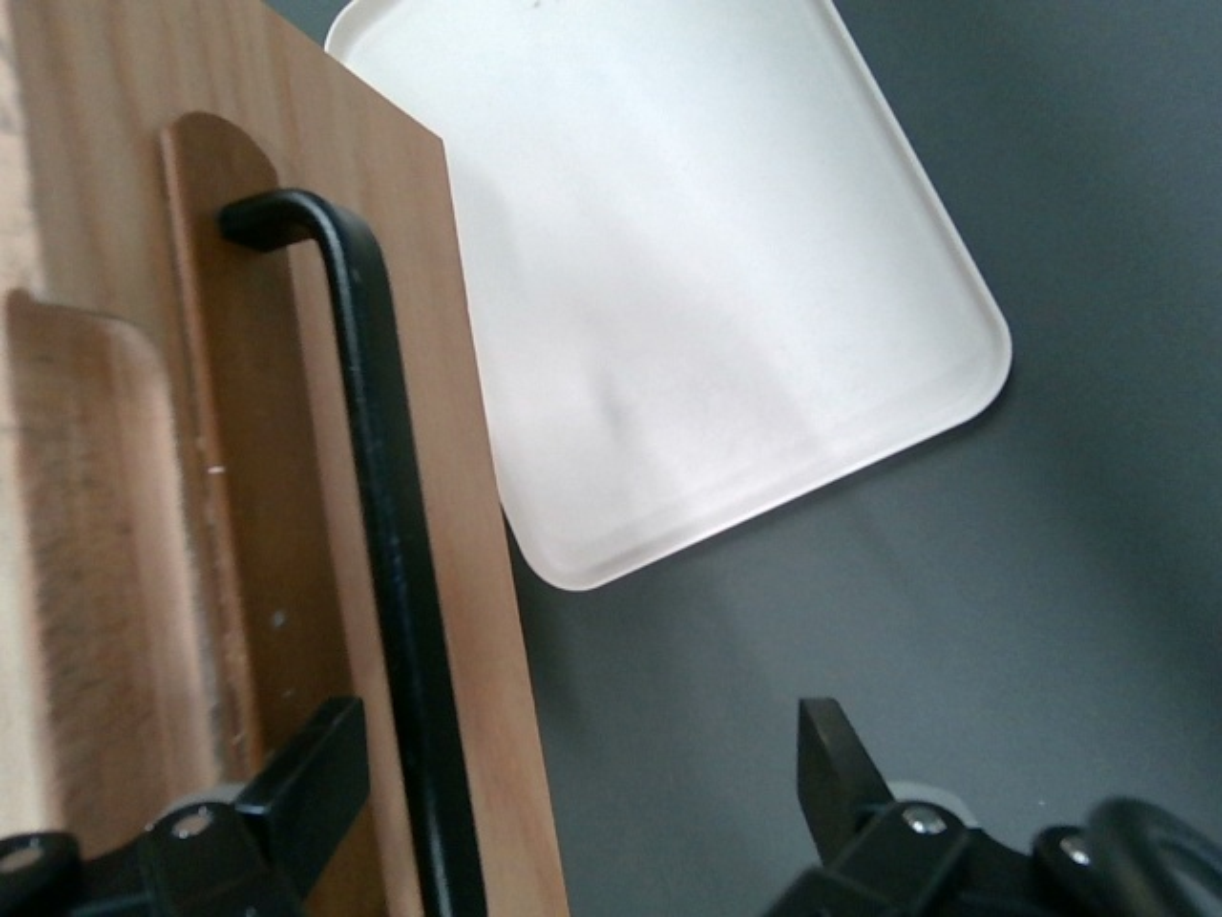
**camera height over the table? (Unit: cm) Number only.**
38.2

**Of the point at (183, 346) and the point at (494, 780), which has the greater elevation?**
point at (183, 346)

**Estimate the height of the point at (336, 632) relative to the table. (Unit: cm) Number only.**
25.7

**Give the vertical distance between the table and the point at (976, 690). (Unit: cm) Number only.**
0.0

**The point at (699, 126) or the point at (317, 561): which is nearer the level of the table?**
point at (699, 126)

